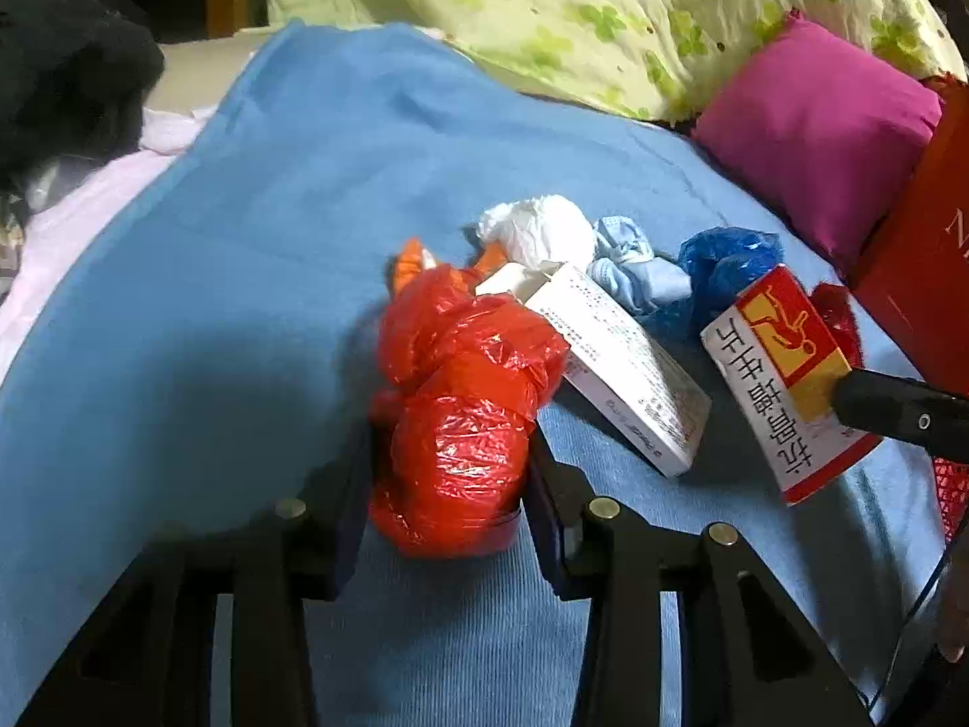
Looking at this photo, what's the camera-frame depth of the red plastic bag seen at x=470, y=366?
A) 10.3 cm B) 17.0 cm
A

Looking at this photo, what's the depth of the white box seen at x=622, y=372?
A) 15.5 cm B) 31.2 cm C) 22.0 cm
A

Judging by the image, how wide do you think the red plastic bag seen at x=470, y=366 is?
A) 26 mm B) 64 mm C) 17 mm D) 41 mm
D

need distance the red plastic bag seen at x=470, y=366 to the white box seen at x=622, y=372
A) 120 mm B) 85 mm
B

